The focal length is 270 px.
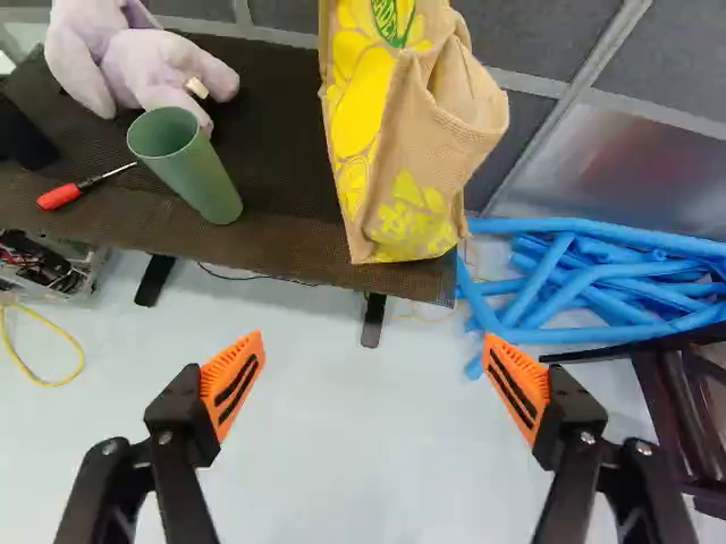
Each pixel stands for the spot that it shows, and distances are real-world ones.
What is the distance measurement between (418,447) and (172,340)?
96.8cm

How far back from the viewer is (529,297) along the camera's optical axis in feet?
3.313

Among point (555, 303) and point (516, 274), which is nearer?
point (555, 303)

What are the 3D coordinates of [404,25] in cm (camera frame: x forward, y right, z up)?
(33.4, 3.9, 32.2)

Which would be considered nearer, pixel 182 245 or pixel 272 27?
pixel 182 245

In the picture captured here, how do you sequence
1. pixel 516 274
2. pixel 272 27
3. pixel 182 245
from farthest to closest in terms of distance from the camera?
pixel 516 274
pixel 272 27
pixel 182 245

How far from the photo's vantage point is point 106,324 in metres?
1.002

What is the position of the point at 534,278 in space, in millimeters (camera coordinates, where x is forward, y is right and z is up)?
(1034, 617, 17)

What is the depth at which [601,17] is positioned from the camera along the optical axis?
0.556 meters

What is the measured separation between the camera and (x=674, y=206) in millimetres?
996

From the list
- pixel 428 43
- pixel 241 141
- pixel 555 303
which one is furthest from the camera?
pixel 555 303

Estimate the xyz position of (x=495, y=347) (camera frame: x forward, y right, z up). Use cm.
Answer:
(16.3, 7.3, -3.9)

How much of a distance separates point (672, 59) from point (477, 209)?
2.147ft

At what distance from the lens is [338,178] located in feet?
1.552

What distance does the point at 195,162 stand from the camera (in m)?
0.351

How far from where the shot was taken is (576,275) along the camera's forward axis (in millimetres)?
1017

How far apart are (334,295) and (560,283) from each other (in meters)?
0.904

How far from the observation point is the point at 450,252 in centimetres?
48.7

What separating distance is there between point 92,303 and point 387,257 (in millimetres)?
1253

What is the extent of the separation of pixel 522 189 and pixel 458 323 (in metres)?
0.567

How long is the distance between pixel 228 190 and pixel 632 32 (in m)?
0.950

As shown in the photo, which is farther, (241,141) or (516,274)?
(516,274)

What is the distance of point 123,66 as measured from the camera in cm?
44.8
